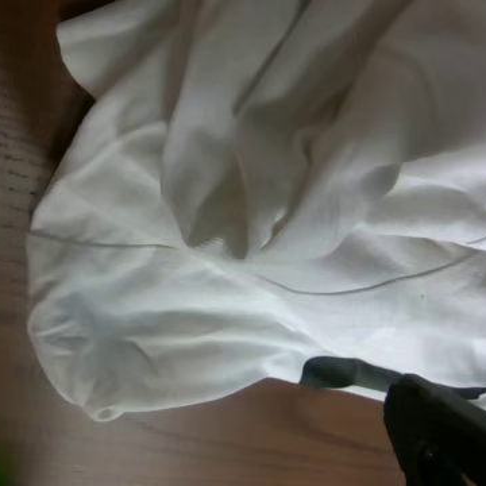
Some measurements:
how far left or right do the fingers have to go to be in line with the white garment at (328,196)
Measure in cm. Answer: right: 2.7
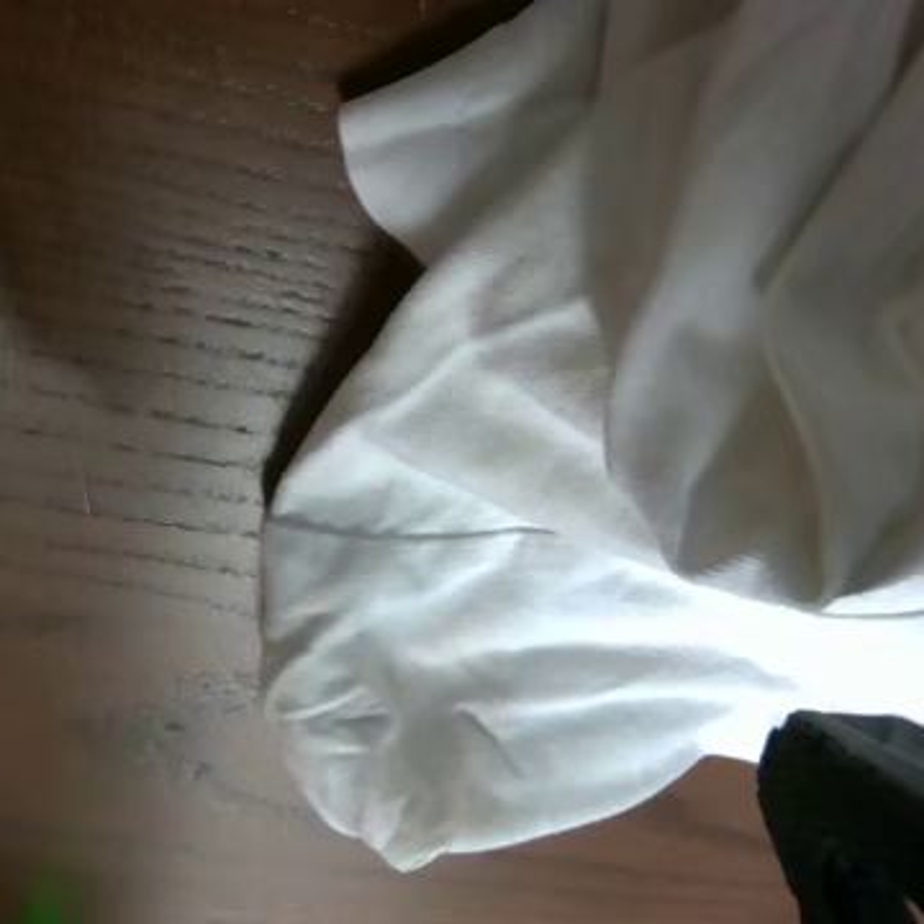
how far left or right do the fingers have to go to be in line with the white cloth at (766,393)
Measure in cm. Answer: right: 4.3
